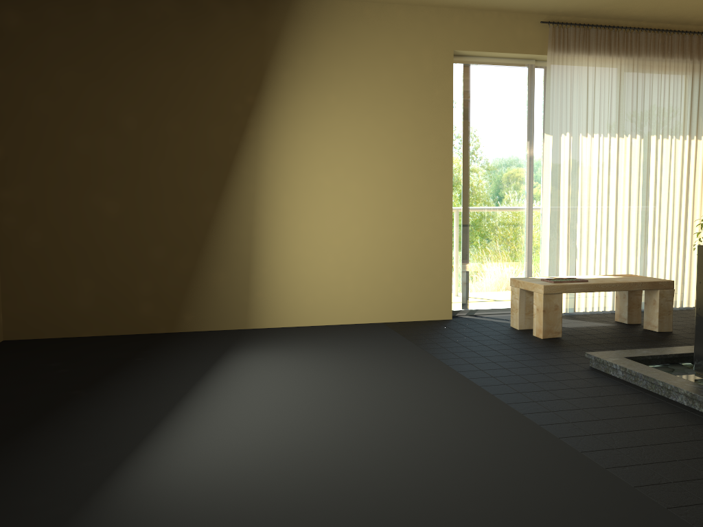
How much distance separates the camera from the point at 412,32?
509 centimetres

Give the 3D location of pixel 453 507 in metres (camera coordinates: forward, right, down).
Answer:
(1.94, 0.33, 0.81)

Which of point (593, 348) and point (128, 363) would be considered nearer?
point (128, 363)

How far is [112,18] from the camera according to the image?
15.0 feet

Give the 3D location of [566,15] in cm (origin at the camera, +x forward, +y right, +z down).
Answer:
(535, 189, -210)

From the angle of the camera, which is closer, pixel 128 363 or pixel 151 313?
pixel 128 363

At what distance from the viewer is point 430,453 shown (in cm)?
238

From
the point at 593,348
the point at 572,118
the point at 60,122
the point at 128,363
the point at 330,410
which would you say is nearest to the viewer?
the point at 330,410

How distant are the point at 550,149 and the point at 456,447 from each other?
3663 millimetres

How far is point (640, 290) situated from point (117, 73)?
14.8ft

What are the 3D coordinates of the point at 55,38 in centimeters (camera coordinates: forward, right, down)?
(449, -219, -159)

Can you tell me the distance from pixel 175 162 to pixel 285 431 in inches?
110

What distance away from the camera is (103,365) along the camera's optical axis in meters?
3.79

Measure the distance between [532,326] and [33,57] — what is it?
4.31m

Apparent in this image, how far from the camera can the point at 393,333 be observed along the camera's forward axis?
15.6 ft

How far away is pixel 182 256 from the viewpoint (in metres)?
4.80

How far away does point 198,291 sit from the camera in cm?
484

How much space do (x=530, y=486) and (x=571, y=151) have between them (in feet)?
13.1

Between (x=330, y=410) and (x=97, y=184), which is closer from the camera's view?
(x=330, y=410)

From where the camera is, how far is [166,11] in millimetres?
4654

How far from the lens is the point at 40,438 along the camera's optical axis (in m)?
2.56

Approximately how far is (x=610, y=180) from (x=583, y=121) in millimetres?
595

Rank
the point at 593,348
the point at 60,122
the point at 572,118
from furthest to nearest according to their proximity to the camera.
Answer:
1. the point at 572,118
2. the point at 60,122
3. the point at 593,348
